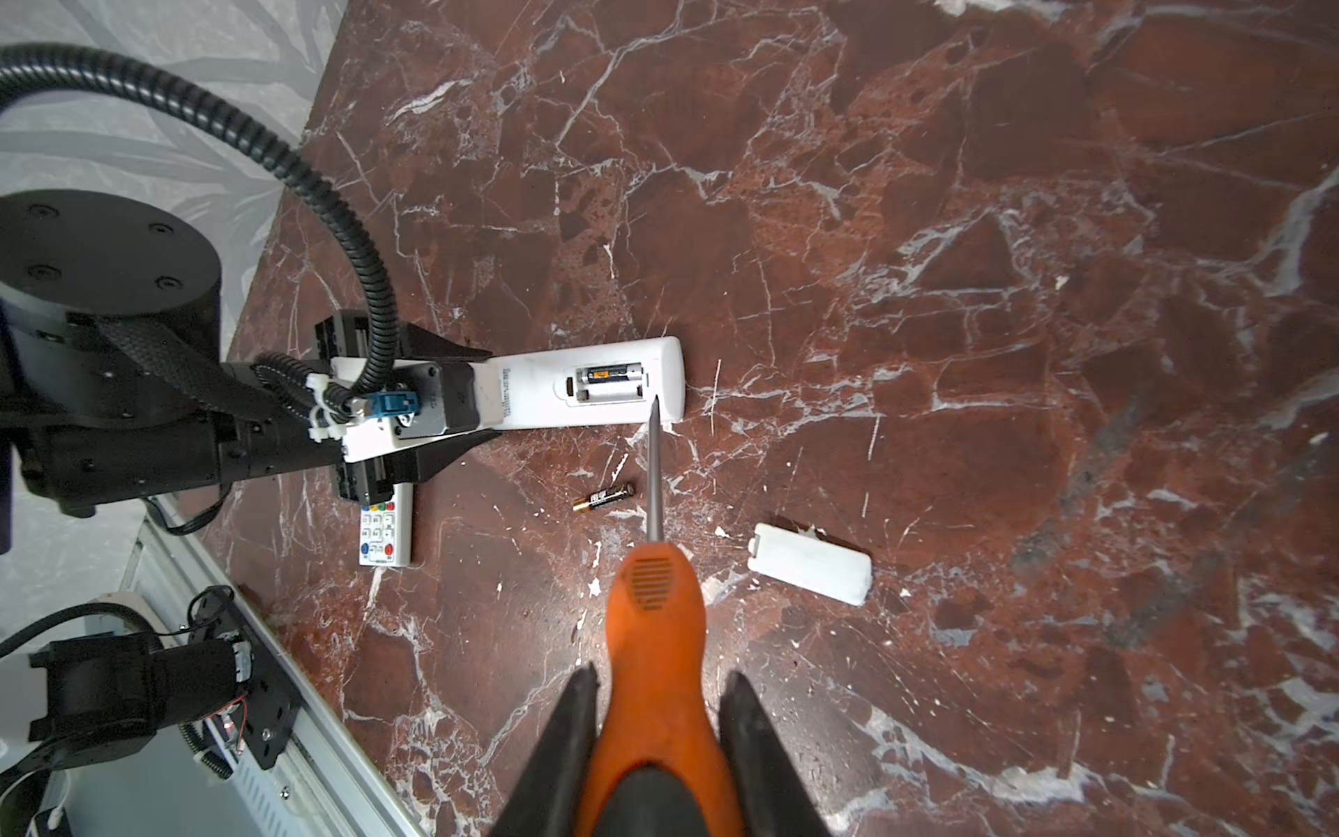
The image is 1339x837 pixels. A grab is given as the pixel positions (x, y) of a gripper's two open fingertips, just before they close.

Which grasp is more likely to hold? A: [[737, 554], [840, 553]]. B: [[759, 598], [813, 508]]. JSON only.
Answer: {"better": "B", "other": "slips"}

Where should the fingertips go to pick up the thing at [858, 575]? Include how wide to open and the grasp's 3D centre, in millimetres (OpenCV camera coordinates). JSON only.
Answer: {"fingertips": [[787, 605], [798, 506]], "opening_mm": 50, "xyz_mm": [77, 69, 259]}

